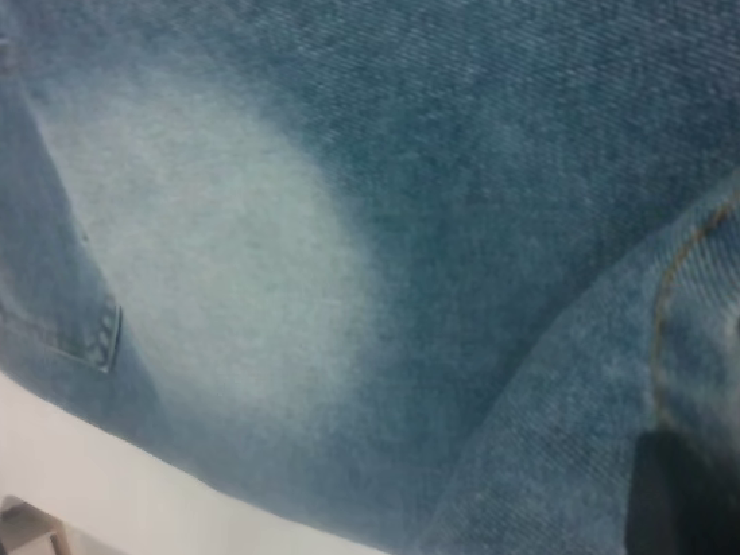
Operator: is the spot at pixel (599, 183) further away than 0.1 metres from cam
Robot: Yes.
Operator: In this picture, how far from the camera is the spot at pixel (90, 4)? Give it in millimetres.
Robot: 219 millimetres.
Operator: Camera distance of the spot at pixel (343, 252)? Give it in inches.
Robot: 7.6 inches.
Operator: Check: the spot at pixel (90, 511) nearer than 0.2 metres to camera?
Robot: No.
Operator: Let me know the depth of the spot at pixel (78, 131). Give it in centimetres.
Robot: 24.1 centimetres.
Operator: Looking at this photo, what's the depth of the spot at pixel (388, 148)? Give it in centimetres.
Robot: 17.6 centimetres.
